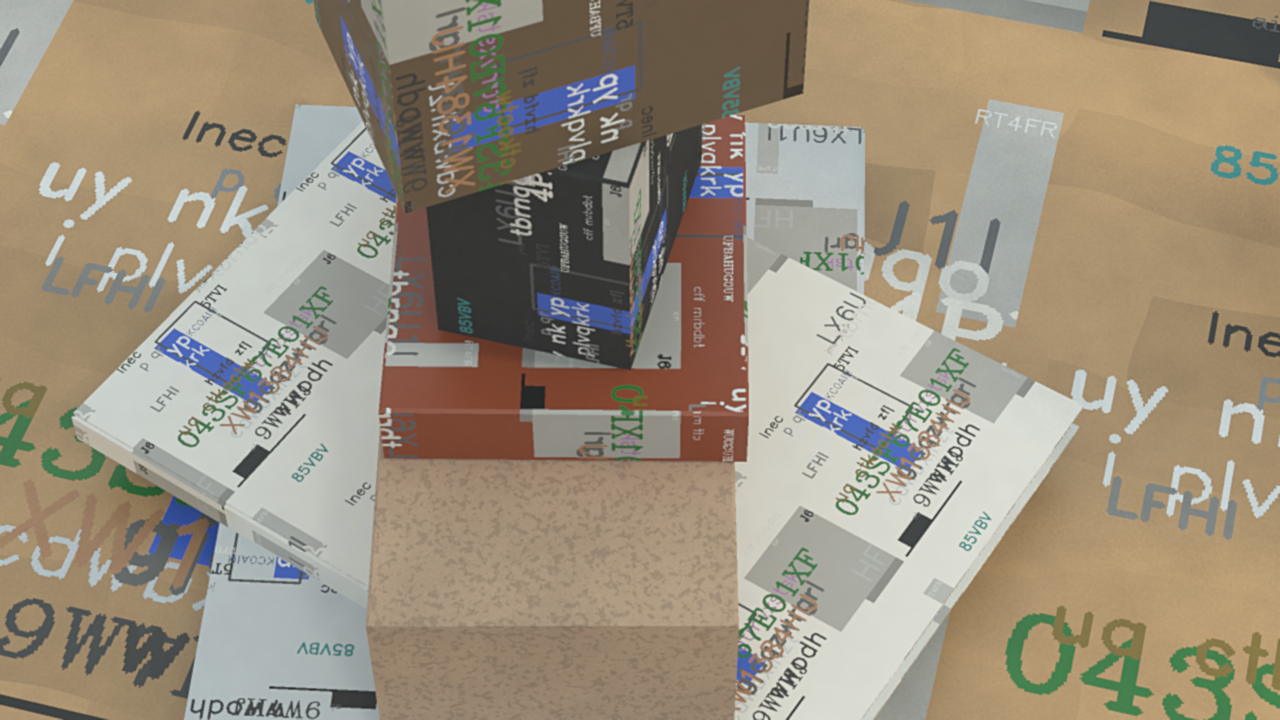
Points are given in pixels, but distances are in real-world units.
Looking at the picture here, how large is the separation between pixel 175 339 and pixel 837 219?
0.627 ft

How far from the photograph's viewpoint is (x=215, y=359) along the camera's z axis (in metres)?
0.743

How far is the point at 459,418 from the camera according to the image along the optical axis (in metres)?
0.647

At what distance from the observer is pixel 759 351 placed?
744 millimetres

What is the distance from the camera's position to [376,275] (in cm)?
76.1

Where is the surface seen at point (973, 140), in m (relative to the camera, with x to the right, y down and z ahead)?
(0.101, -0.066, 0.825)

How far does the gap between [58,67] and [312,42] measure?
0.078 m

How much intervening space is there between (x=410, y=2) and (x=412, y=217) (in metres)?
0.142

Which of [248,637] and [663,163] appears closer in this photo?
[663,163]

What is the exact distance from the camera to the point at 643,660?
2.117ft

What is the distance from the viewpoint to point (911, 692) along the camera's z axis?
70.8cm

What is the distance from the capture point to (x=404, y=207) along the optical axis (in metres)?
0.592

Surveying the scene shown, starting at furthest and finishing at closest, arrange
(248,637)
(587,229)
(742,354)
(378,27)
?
(248,637)
(742,354)
(587,229)
(378,27)

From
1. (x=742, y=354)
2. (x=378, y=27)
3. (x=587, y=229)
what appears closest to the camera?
(x=378, y=27)

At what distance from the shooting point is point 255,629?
2.305 feet

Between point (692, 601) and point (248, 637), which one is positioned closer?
point (692, 601)

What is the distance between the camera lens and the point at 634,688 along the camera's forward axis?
0.655 metres

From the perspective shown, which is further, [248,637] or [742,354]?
[248,637]

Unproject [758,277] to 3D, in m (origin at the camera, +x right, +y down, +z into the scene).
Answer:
(0.033, -0.023, 0.760)

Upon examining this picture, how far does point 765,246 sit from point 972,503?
102 millimetres

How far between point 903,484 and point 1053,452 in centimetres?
4.6

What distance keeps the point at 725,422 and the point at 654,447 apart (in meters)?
0.020

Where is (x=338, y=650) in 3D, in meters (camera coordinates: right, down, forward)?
(-0.077, 0.074, 0.699)
